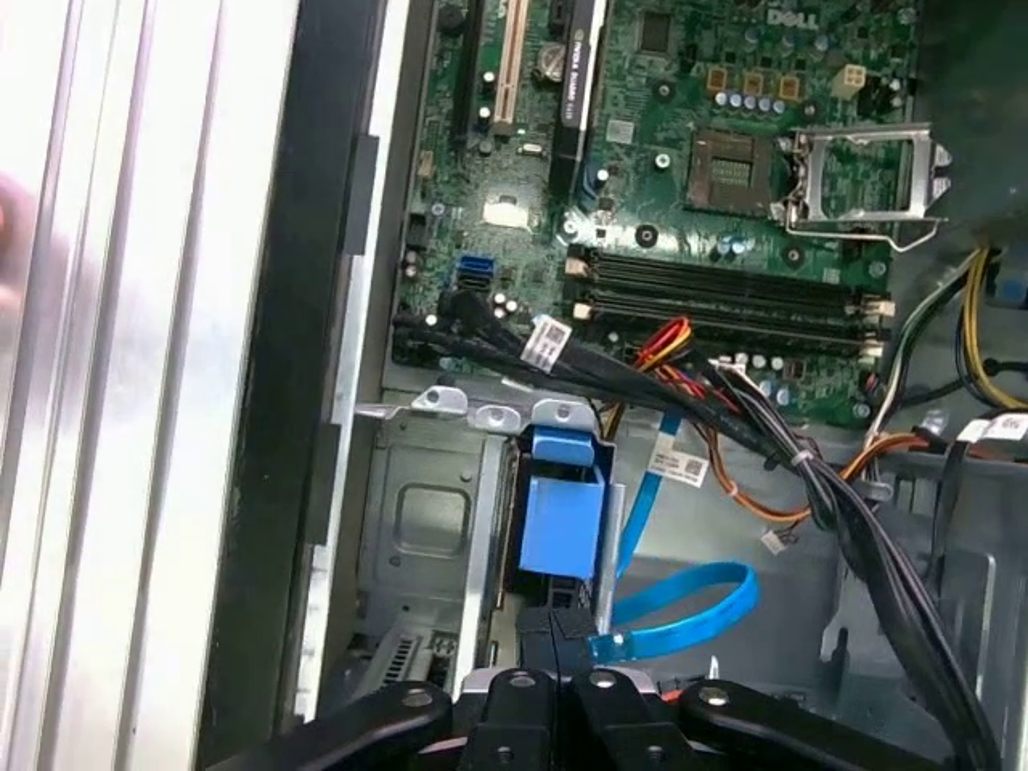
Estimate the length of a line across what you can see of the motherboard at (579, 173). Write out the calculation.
Physical size ≈ 22.4 cm
Edge pixels: (416, 152), (874, 213)
Apparent size = √((874 - 416)² + (213 - 152)²) = 462 px
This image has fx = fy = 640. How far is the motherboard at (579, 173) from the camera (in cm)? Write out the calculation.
Distance = focal length · physical size / apparent size = 640 · 22.4 / 462 = 31.0 cm
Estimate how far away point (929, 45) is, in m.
0.32
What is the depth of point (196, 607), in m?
0.33
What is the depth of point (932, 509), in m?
0.27
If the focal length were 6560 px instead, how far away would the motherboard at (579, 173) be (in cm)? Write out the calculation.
Distance = focal length · physical size / apparent size = 6560 · 22.4 / 462 = 318.1 cm
